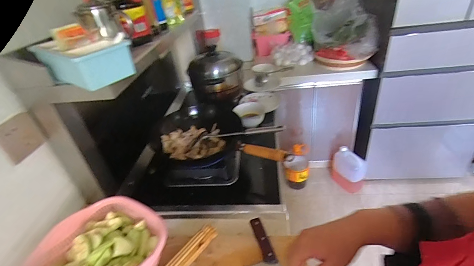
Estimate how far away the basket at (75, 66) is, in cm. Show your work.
Endpoints: (28, 50), (130, 48)
Physical span ≈ 22.5 cm
Span in pixels = √((130 - 28)² + (50 - 48)²) = 102 px
Focal length ≈ 260 px
Distance from the camera = focal length × physical span / span in pixels = 260 × 22.5 / 102 = 57.4 cm
